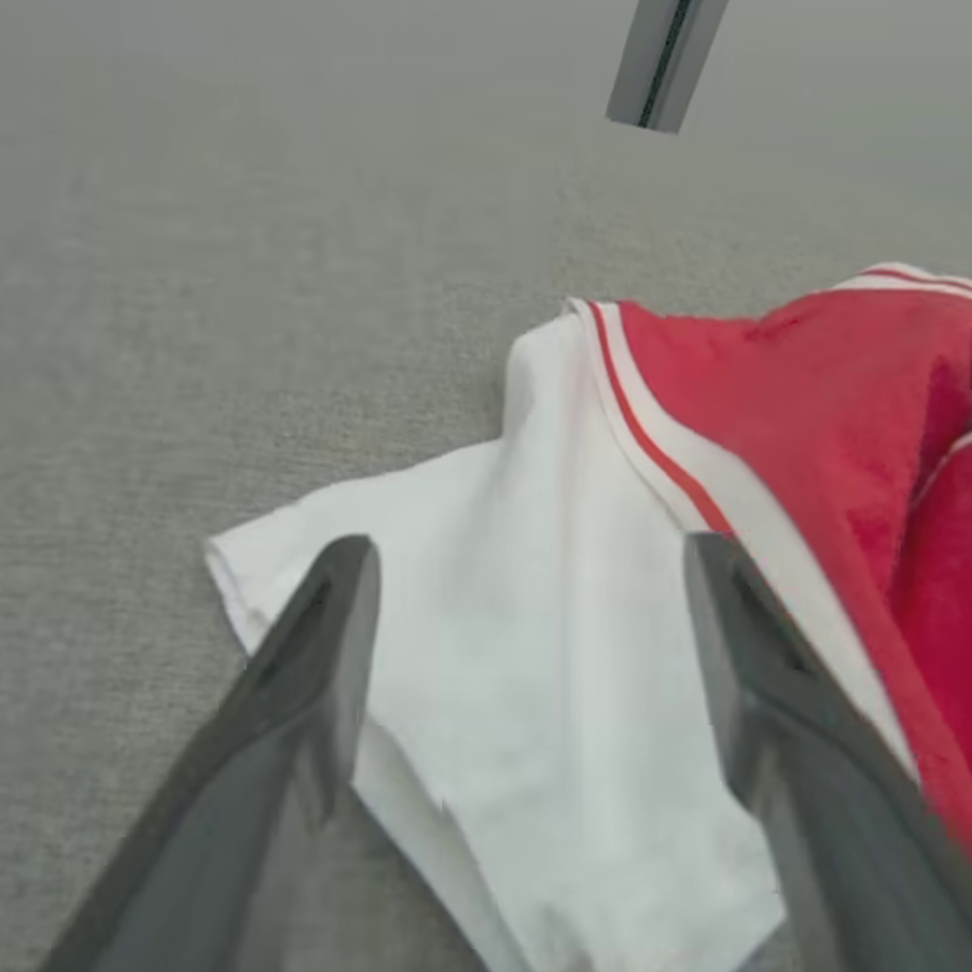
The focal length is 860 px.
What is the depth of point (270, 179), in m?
0.269
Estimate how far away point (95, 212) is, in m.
0.235
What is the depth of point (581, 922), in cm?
12.2
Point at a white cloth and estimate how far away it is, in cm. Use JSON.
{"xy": [542, 785], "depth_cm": 14.1}
